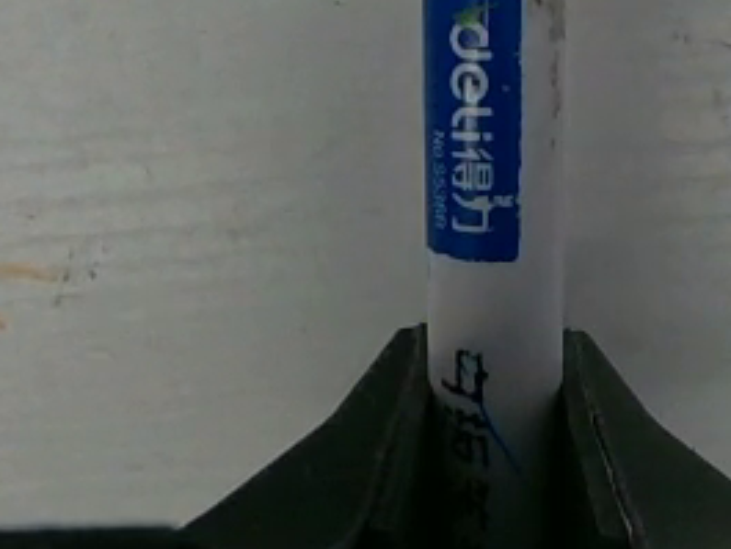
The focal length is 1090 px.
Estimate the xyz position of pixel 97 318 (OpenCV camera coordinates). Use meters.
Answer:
(-0.038, 0.006, 0.165)

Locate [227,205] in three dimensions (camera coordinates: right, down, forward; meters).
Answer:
(-0.019, -0.010, 0.154)

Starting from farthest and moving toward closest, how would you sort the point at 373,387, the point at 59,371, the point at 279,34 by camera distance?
the point at 59,371
the point at 279,34
the point at 373,387

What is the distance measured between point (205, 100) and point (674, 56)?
62mm

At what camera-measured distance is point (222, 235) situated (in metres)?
0.16

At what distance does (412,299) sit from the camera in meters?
0.16

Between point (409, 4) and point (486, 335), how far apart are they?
1.93 inches

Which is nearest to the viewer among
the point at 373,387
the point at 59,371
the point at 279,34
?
the point at 373,387

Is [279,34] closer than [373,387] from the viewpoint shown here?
No

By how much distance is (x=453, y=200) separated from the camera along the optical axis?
0.11m

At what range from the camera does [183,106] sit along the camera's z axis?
148 millimetres

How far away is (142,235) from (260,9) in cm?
3.8

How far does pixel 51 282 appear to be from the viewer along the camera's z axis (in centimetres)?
16.3

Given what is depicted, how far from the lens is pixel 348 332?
161 mm

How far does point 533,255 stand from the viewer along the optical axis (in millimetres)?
109

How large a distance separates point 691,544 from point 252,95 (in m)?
0.09

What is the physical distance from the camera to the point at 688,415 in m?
0.16

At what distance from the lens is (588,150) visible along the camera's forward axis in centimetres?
14.3

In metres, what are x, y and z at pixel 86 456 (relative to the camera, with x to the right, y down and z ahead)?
(-0.042, 0.028, 0.177)

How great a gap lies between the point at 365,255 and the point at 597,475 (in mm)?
69

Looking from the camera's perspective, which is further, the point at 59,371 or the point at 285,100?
the point at 59,371

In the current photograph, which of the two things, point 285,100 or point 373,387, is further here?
point 285,100

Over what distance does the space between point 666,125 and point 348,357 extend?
0.06 metres
